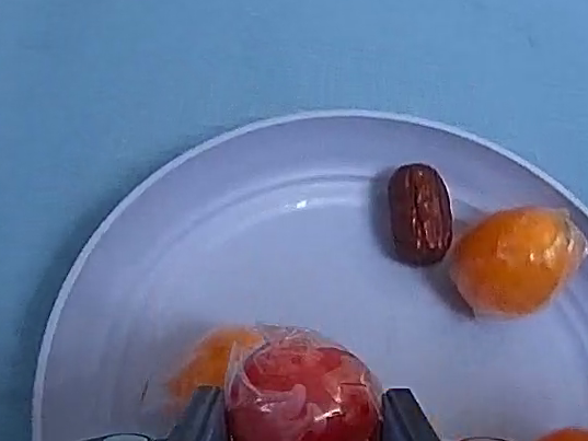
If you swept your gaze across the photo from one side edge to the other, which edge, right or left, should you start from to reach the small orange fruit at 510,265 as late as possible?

left

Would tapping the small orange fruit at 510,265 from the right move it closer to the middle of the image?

yes

